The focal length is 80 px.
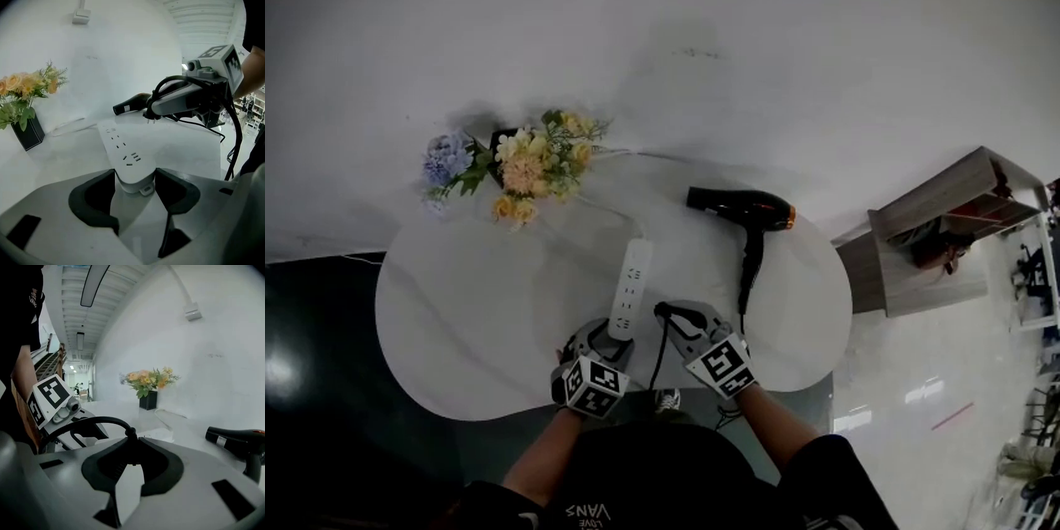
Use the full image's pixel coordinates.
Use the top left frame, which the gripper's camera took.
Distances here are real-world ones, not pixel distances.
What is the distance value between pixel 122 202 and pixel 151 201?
0.04 m

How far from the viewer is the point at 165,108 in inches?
4.35

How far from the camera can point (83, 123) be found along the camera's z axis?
1.089 ft

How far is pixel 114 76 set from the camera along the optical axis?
430 mm

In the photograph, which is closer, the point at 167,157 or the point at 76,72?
the point at 167,157

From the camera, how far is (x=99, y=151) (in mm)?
173

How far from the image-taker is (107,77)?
0.40 m

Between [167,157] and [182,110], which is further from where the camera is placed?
[167,157]

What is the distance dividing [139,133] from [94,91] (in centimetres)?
36.0

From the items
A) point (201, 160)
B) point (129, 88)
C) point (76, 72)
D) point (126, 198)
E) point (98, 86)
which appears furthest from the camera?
point (129, 88)

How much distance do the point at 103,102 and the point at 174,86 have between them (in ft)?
1.35

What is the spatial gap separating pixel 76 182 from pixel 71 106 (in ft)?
1.22

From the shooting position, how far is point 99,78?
1.215 feet

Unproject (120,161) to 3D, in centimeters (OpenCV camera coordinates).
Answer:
(-1.5, 3.8, 10.0)

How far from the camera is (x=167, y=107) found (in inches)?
4.25

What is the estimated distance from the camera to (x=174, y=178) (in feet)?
0.20

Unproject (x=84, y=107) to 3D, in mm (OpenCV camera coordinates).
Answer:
(-256, -137, 372)
